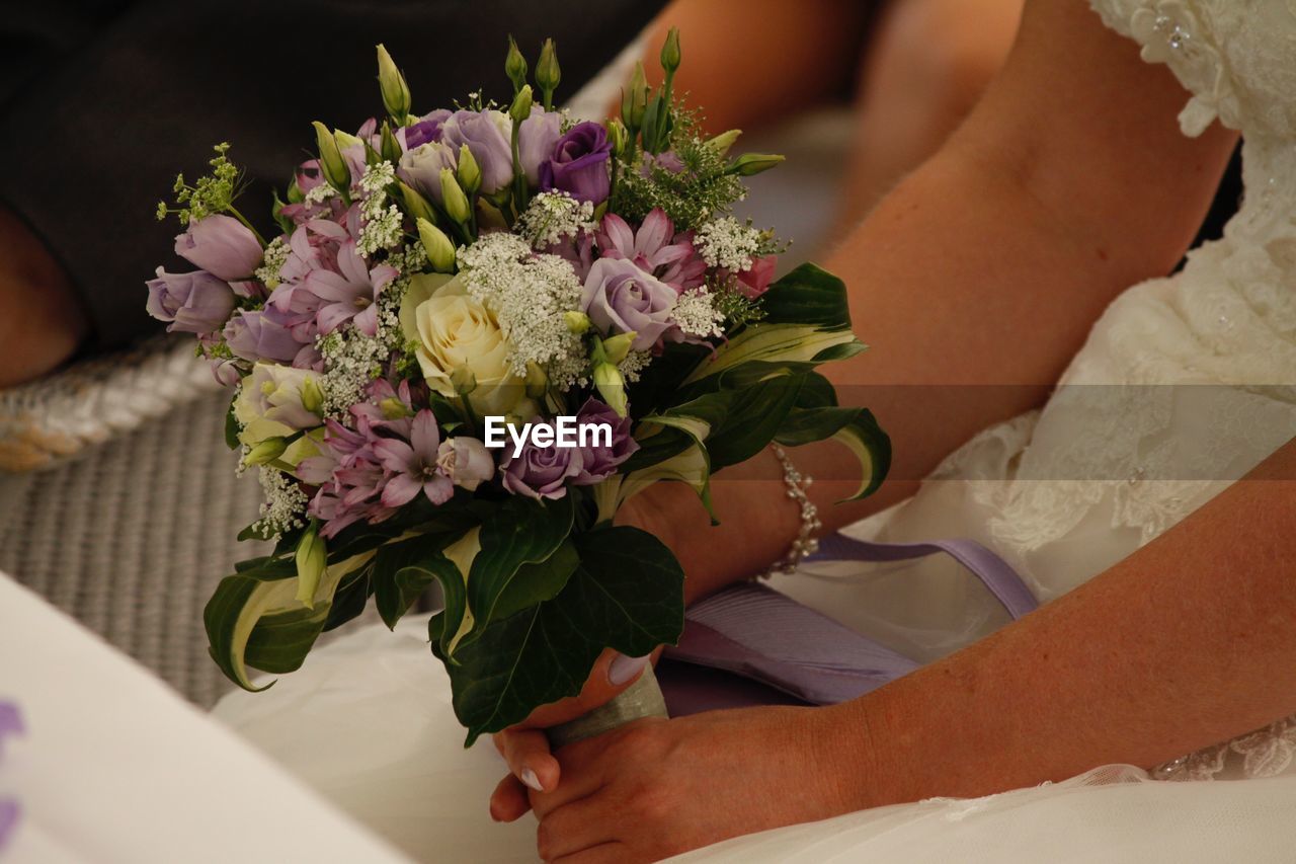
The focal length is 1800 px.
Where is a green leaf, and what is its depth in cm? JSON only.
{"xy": [572, 631], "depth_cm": 55.8}
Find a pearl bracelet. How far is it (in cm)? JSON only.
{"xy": [806, 517], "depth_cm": 73.3}
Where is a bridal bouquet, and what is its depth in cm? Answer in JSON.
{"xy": [495, 375], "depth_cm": 51.8}
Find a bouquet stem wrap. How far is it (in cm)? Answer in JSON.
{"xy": [614, 712], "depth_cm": 62.5}
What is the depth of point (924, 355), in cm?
76.6
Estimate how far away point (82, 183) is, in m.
0.794
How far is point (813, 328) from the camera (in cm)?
57.3
